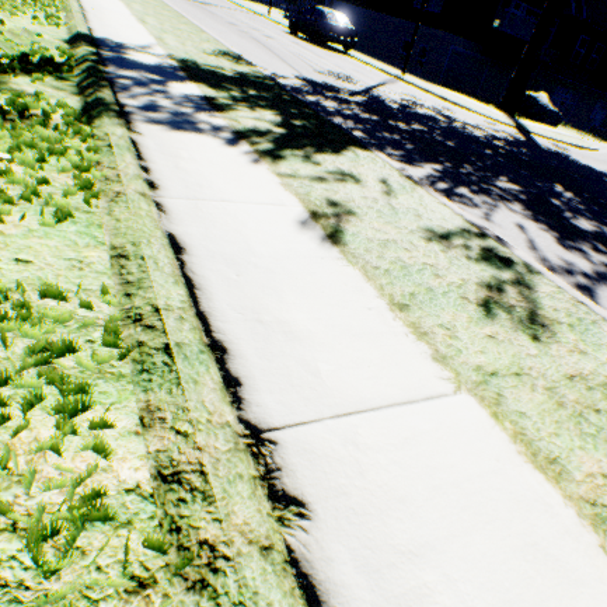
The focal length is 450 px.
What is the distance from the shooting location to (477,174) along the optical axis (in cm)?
727

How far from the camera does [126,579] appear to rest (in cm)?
130

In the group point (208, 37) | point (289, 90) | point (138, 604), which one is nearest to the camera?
point (138, 604)

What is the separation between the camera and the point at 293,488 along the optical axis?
160 cm

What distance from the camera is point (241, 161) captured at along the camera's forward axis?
14.8 feet

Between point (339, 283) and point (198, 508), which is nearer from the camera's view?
point (198, 508)

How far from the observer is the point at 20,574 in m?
1.35

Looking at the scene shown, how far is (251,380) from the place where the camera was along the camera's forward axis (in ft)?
6.62

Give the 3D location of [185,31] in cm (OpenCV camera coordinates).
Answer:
(-295, -702, 1223)

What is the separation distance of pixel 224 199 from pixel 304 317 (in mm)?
1559

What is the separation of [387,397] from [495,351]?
95 centimetres

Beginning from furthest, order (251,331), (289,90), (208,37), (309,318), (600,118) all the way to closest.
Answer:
(600,118), (208,37), (289,90), (309,318), (251,331)

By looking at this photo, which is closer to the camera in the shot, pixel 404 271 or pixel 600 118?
pixel 404 271

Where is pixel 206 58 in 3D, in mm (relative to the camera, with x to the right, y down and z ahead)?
(-1869, -4903, 9404)

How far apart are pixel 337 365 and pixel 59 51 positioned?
23.4ft

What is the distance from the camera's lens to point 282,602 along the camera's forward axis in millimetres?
1279

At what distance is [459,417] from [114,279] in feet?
6.45

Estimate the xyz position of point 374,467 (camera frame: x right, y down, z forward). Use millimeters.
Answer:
(289, 650, 1741)

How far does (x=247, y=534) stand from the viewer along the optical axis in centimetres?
143

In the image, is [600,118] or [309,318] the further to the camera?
[600,118]

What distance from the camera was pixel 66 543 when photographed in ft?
4.56

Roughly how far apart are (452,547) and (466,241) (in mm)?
3151

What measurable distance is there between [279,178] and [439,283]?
1.96 metres
